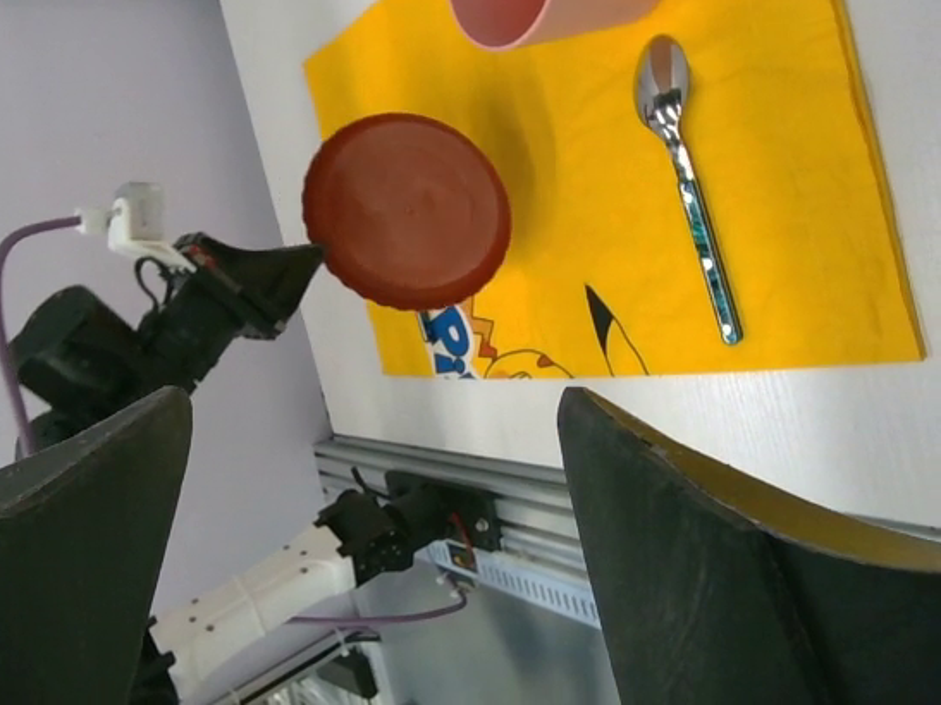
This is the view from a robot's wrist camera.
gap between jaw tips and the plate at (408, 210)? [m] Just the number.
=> 0.409
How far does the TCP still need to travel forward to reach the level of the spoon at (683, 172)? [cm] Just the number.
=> 27.0
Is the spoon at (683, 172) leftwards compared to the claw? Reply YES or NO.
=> NO
